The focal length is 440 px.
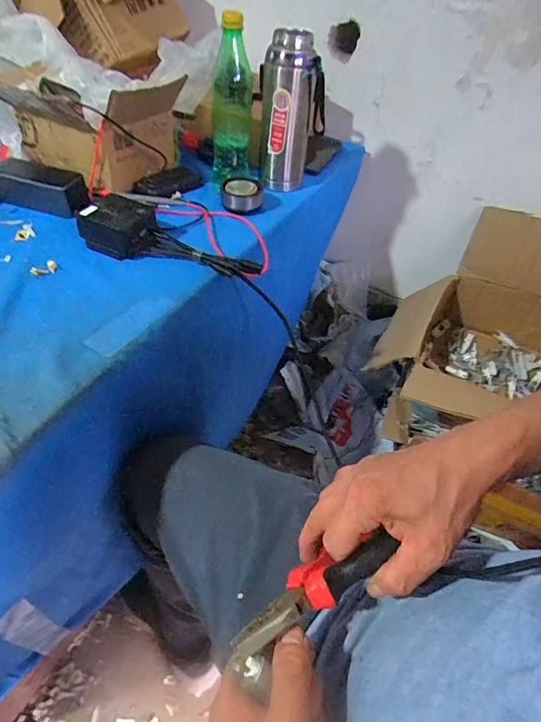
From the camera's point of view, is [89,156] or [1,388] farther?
[89,156]

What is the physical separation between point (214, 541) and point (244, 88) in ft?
2.123

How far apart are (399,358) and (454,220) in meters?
0.367

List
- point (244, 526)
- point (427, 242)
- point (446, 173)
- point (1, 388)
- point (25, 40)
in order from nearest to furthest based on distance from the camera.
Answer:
point (1, 388)
point (244, 526)
point (25, 40)
point (446, 173)
point (427, 242)

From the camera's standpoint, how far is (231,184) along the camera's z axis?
0.703 m

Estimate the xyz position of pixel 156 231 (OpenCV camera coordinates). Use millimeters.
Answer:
(-153, -174, 585)

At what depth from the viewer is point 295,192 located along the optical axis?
2.539 feet

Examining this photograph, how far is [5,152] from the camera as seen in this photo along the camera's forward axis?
70.2 cm

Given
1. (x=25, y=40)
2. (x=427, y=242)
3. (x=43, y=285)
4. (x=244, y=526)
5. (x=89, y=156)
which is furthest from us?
(x=427, y=242)

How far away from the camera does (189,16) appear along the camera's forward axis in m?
0.918

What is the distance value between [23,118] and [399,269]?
844mm

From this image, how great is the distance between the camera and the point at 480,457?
0.290 metres

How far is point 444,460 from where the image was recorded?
11.39 inches

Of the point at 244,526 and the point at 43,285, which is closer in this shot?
the point at 244,526

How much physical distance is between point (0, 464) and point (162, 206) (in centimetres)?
45.2

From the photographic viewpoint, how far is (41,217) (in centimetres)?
63.9

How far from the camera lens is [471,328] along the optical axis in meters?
0.995

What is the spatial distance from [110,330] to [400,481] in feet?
1.140

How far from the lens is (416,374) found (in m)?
0.729

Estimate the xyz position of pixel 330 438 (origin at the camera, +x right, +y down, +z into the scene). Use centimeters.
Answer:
(15.2, 19.6, 111.1)

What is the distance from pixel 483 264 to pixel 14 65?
94.7cm

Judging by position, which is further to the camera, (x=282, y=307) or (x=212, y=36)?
(x=282, y=307)

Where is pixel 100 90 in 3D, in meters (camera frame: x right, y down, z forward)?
(-0.290, -0.462, 0.746)
